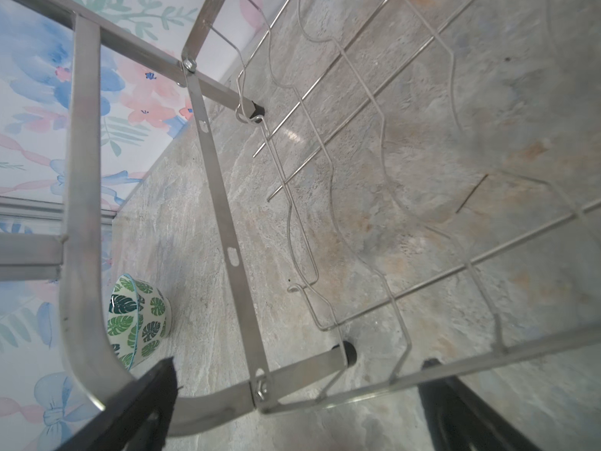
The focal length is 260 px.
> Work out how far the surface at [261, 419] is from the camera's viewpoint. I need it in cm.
23.0
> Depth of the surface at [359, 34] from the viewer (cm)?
20.0
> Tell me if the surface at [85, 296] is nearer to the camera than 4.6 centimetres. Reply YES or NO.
NO
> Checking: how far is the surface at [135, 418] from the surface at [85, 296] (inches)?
2.3
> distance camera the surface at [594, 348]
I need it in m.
0.108
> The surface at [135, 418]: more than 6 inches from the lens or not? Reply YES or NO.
NO
